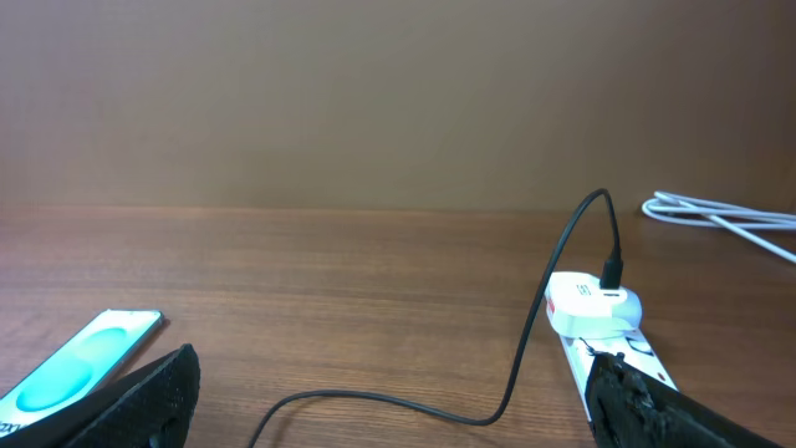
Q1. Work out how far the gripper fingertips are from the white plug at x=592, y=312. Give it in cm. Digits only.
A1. 28.2

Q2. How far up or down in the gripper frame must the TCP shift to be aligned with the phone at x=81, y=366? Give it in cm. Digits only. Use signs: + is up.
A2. -18.4

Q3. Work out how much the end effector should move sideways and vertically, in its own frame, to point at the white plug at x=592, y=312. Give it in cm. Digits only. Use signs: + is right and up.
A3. (15.9, -13.0)

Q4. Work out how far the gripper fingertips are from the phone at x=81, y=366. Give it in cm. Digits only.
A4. 37.6

